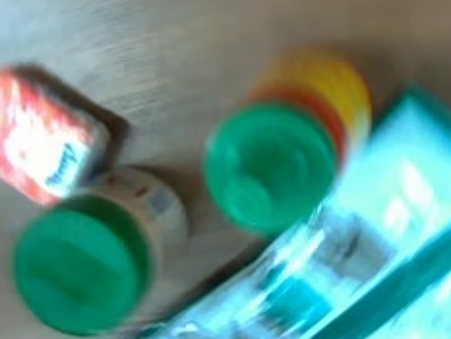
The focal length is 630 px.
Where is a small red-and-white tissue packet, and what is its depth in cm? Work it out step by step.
Position in the image: (26, 134)
Opposite edges: (3, 178), (57, 95)
Size in the image = √((57 − 3)² + (178 − 95)²) = 99 px
Real size ≈ 5.8 cm
Distance from the camera = focal length × real size / size in the image = 630 × 5.8 / 99 = 36.9 cm
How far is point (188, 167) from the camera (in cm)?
36.2
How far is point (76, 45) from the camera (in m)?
0.360
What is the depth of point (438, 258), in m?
0.330
